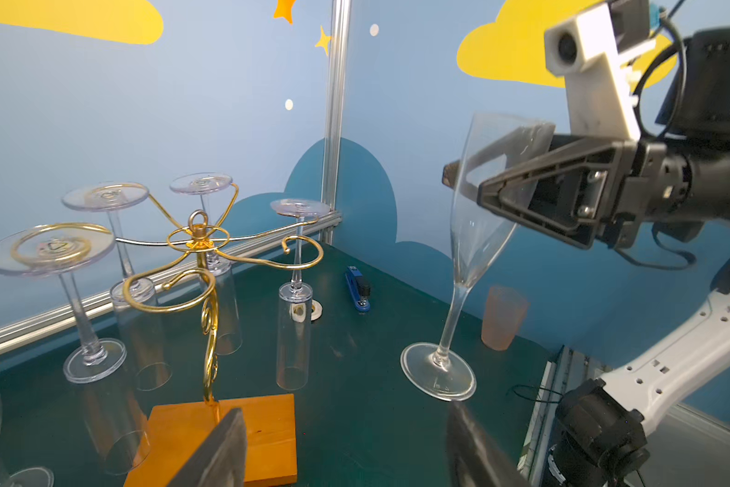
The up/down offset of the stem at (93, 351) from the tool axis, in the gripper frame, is 111 mm down.
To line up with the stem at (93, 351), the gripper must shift left.
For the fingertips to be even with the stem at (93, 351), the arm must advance 143 mm.
